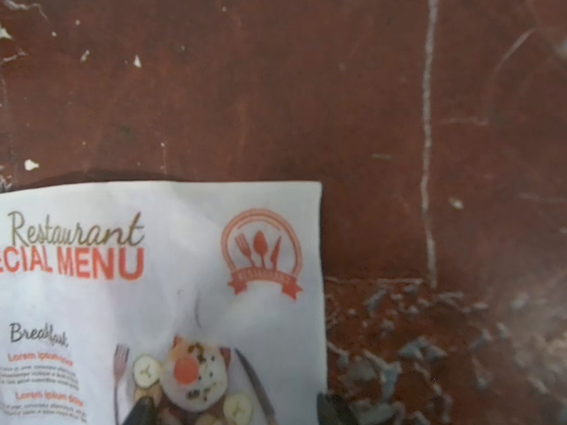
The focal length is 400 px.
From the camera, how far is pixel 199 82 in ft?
0.32

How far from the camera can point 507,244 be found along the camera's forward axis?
0.09m

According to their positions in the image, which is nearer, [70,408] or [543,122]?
[543,122]

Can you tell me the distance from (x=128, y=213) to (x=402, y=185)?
0.07 m

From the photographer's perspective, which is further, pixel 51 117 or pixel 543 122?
pixel 51 117

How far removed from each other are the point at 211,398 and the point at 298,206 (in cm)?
5.6

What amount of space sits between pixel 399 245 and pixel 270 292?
3.3 cm

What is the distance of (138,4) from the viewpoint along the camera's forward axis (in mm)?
100

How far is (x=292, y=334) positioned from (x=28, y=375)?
95 millimetres

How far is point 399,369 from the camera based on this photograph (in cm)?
9.7

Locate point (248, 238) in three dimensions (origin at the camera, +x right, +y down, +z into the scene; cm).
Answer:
(-1.0, 0.6, 10.1)

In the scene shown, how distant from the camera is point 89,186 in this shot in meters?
0.11

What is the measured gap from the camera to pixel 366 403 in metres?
0.10

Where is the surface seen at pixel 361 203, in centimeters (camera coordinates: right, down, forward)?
(1.7, -0.2, 9.3)

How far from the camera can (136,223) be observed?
0.356ft

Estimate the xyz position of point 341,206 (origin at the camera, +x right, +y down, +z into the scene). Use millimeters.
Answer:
(13, -1, 94)

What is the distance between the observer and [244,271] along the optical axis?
102mm

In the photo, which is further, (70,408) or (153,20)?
(70,408)

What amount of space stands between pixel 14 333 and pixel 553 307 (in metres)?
0.15

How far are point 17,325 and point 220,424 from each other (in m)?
0.08

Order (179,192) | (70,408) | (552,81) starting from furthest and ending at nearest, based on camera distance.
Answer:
(70,408)
(179,192)
(552,81)

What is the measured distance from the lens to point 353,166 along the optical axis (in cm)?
9.2

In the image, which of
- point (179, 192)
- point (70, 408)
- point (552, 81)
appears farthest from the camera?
point (70, 408)
